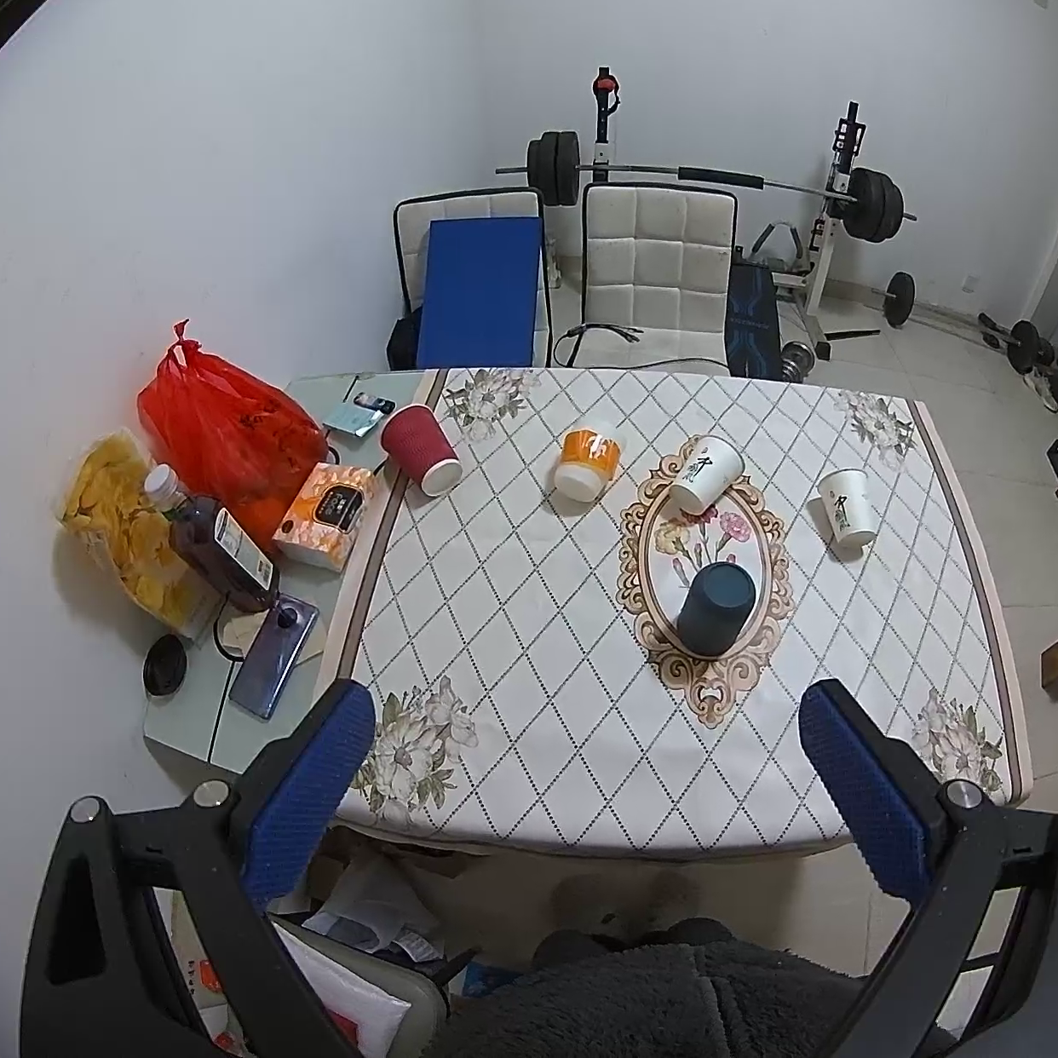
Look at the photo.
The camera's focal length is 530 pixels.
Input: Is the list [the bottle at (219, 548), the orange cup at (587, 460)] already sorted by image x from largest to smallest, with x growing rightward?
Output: No.
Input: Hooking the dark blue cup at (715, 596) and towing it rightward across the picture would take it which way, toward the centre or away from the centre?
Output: Away from the centre.
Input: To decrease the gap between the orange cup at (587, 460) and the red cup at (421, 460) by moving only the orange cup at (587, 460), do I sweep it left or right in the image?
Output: Left.
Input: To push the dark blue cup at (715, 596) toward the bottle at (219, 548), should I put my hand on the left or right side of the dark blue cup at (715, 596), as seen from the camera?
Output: Right.
